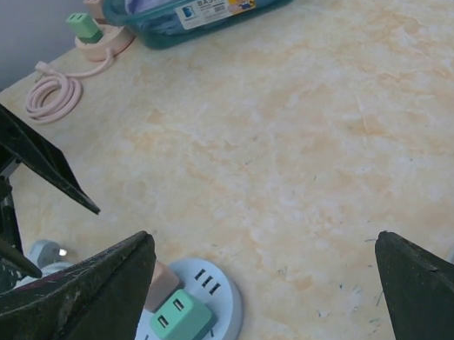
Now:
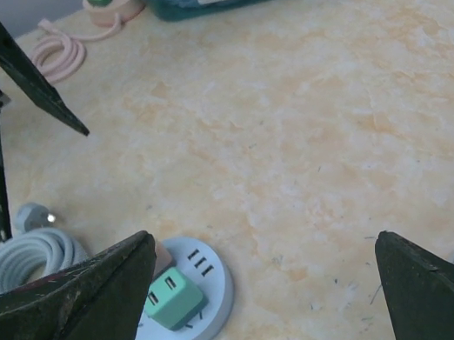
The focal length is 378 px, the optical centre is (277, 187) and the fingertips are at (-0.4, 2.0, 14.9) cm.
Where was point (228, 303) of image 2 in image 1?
[237, 318]
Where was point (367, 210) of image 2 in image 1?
[365, 213]
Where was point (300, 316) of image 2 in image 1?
[309, 324]
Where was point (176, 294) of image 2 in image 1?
[185, 315]
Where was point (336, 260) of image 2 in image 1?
[339, 265]
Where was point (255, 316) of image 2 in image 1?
[265, 328]
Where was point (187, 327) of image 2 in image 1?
out of view
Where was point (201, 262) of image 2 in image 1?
[208, 281]
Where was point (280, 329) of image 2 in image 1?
[290, 338]
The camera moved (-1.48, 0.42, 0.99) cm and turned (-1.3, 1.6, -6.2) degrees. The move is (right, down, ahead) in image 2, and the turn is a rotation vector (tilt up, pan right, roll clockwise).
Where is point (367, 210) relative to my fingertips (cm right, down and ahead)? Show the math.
In image 1: (365, 213)
Lens distortion: small
Corrected for the turn = (365, 213) rotated by (1.3, -1.6, 6.2) degrees = (351, 213)
Parallax in x = 351 - 367 = -16 px
Pixels from centre = 351 - 277 = 74 px
Depth = (focal length * move right - pixels from centre * move ahead) / parallax = (378 * (-1.48) - 74 * 0.99) / (-16) = (-559.44 - 73.26) / (-16) = -632.7 / (-16) = 39.5 cm
Right of the camera = (x - centre x) * depth / focal length = (367 - 277) * 39.5 / 378 = 9.4 cm
Down from the camera = (y - centre y) * depth / focal length = (210 - 187) * 39.5 / 378 = 2.4 cm
Offset = (right, down, depth) - fingertips = (9.4, 2.4, 39.5) - (-0.4, 2.0, 14.9) = (9.8, 0.4, 24.6) cm
Between the fingers? no
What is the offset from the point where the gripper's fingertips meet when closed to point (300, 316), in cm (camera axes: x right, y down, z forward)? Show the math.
In image 1: (309, 324)
Lens distortion: small
Corrected for the turn = (309, 324) rotated by (1.3, -1.6, 6.2) degrees = (284, 316)
Parallax in x = 284 - 300 = -16 px
Pixels from centre = 284 - 277 = 7 px
Depth = (focal length * move right - pixels from centre * move ahead) / parallax = (378 * (-1.48) - 7 * 0.99) / (-16) = (-559.44 - 6.93) / (-16) = -566.37 / (-16) = 35.4 cm
Right of the camera = (x - centre x) * depth / focal length = (300 - 277) * 35.4 / 378 = 2.2 cm
Down from the camera = (y - centre y) * depth / focal length = (316 - 187) * 35.4 / 378 = 12.1 cm
Offset = (right, down, depth) - fingertips = (2.2, 12.1, 35.4) - (-0.4, 2.0, 14.9) = (2.6, 10.1, 20.5) cm
Between the fingers? no
